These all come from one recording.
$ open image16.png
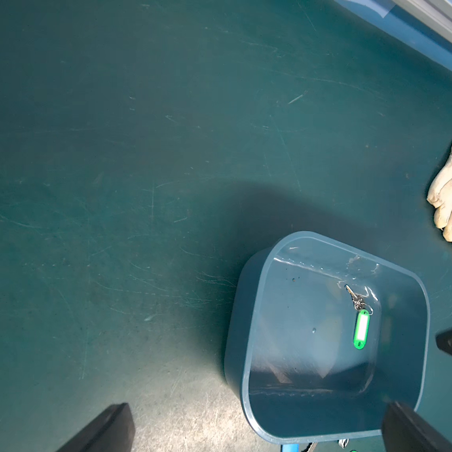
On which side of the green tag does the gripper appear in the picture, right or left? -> left
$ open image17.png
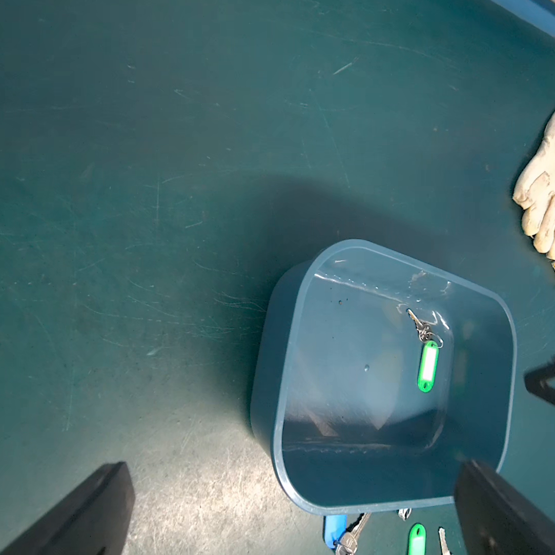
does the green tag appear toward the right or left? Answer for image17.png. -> right
